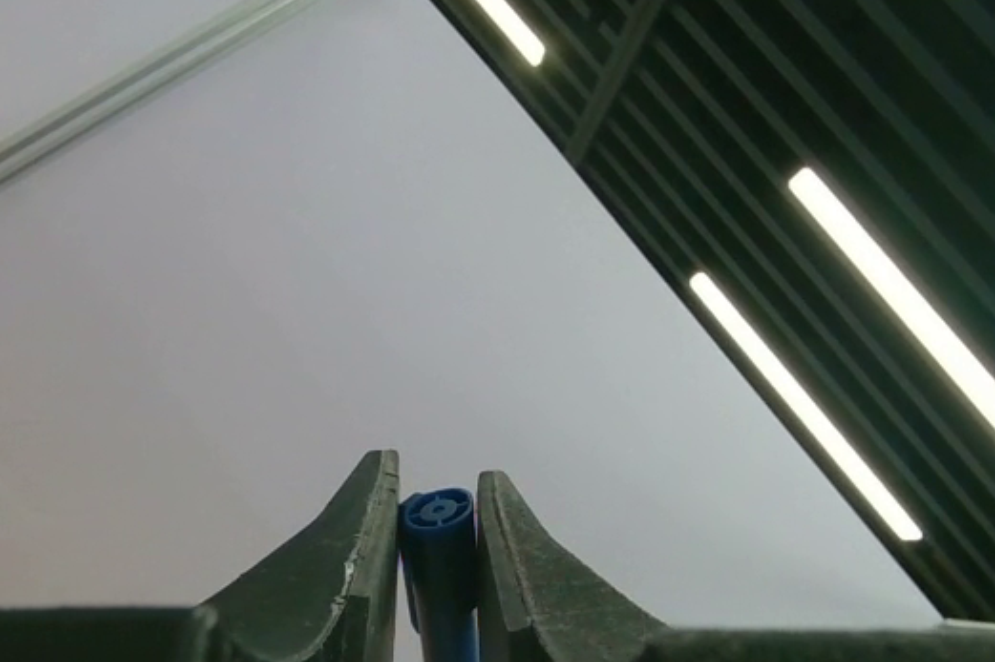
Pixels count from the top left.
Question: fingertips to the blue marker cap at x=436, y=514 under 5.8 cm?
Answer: Yes.

